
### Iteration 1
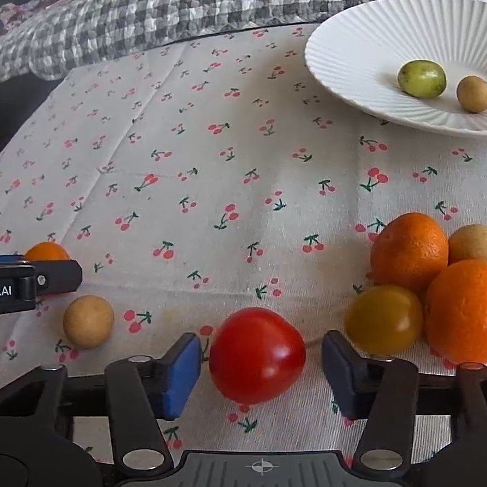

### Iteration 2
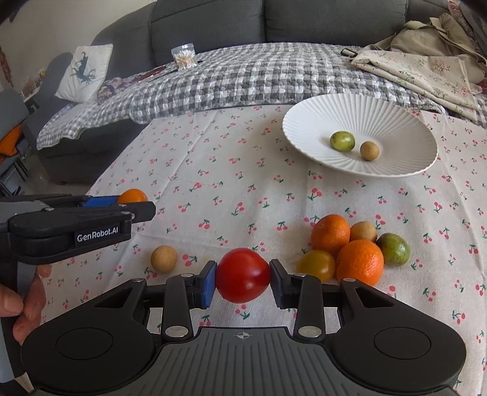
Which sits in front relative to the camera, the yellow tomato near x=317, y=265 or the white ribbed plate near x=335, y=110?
the yellow tomato
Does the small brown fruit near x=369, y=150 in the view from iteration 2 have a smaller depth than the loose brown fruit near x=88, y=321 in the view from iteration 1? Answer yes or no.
no

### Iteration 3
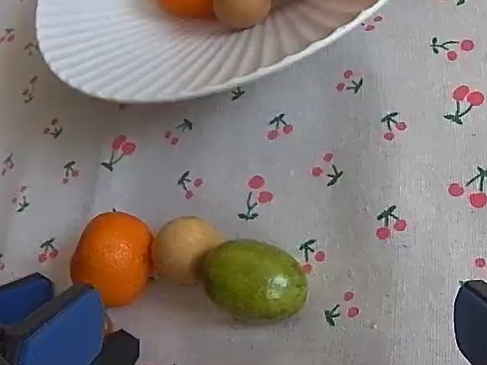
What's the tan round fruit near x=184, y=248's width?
19 millimetres
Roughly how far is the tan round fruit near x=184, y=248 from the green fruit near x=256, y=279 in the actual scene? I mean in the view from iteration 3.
31 millimetres
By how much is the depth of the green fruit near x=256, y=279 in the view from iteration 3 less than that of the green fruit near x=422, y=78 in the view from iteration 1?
36 millimetres
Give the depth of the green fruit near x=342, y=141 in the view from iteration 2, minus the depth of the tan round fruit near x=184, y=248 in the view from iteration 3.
42 millimetres
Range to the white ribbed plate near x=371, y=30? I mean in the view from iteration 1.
285 millimetres
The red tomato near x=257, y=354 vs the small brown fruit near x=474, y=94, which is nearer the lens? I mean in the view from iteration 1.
the red tomato
